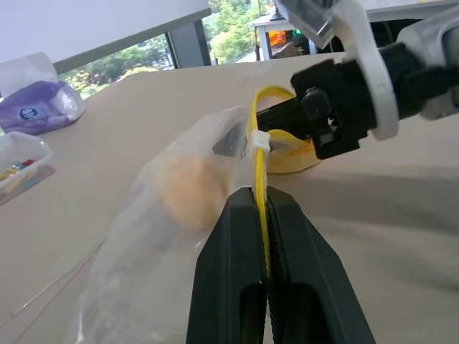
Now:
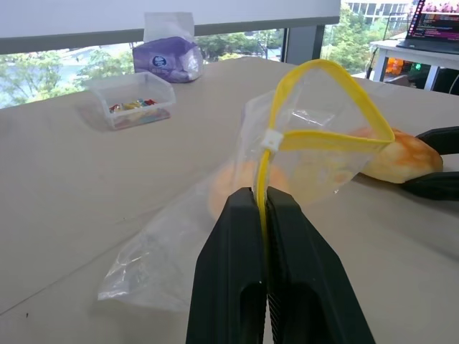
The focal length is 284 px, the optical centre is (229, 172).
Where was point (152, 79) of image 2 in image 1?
[20, 138]
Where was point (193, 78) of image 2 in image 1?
[75, 118]
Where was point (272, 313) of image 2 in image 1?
on the gripper
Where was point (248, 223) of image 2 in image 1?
on the gripper
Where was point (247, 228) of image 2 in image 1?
on the gripper
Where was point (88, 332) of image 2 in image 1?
out of view
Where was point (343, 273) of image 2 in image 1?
on the gripper
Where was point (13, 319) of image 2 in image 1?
out of view
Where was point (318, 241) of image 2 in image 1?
on the gripper
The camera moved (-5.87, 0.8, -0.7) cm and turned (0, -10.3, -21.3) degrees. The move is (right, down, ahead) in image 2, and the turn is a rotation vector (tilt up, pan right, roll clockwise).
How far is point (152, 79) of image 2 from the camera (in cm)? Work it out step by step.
Match in image 1: (20, 138)
Lens distortion: small
Corrected for the turn = (20, 138) rotated by (0, 10.3, 21.3) degrees = (112, 84)
Disparity in x = 112 - 152 = -40 px
Pixels from centre = 112 - 229 = -117 px
Depth = (focal length · move right - pixels from centre · move ahead) / disparity = (284 · (-5.87) - (-117) · (-0.7)) / (-40) = (-1667.08 - 81.9) / (-40) = -1748.98 / (-40) = 43.7 cm
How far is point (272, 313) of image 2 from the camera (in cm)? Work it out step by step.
Match in image 1: it moves with the camera, so can't triangulate
Estimated depth ≈ 6.9 cm
